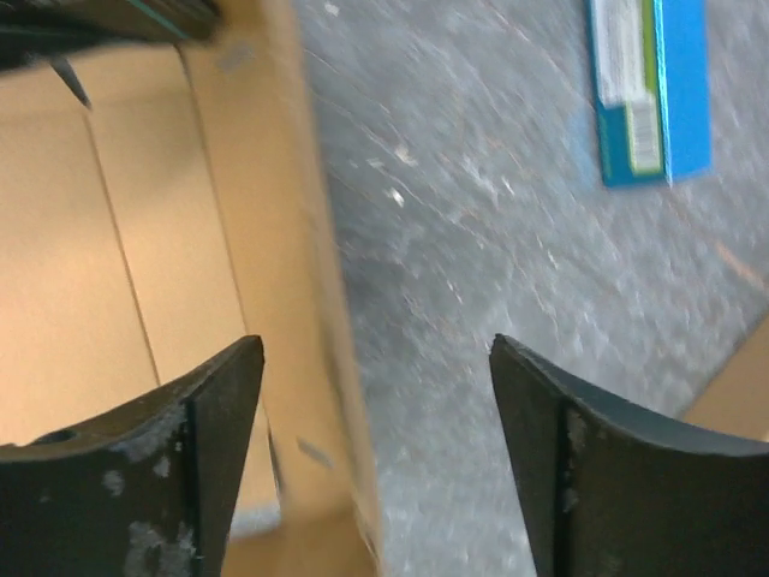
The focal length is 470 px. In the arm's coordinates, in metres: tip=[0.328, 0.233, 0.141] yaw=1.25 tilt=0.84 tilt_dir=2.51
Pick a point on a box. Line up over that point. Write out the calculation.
Box: at (166, 233)
Spot straight below the gripper: (304, 303)
Gap right in the picture ≈ -0.070 m
Gap up in the picture ≈ 0.039 m
Picture right, in the arm's axes = (cos(yaw), sin(yaw)) = (cos(1.25), sin(1.25)) = (0.315, 0.949)
Picture up, in the arm's axes = (-sin(yaw), cos(yaw)) = (-0.949, 0.315)
Move = gap right × picture right + gap up × picture up = -0.070 × (0.315, 0.949) + 0.039 × (-0.949, 0.315) = (-0.059, -0.054) m
Goal = tip + move = (0.328, 0.233) + (-0.059, -0.054) = (0.269, 0.179) m
Length of the move = √((-0.059)² + (-0.054)²) = 0.080 m
Lined up to begin with (within 0.02 m)? 0.080 ≥ 0.02, so no
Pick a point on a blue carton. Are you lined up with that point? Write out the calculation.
Blue carton: at (647, 42)
Spot straight below the gripper: (304, 303)
Gap right in the picture ≈ 0.192 m
Gap up in the picture ≈ 0.148 m
Picture right, in the arm's axes = (cos(yaw), sin(yaw)) = (cos(1.25), sin(1.25)) = (0.315, 0.949)
Picture up, in the arm's axes = (-sin(yaw), cos(yaw)) = (-0.949, 0.315)
Move = gap right × picture right + gap up × picture up = 0.192 × (0.315, 0.949) + 0.148 × (-0.949, 0.315) = (-0.080, 0.229) m
Goal = tip + move = (0.328, 0.233) + (-0.080, 0.229) = (0.248, 0.462) m
Length of the move = √((-0.080)² + 0.229²) = 0.243 m
Lined up (within 0.02 m)? 0.243 ≥ 0.02, so no
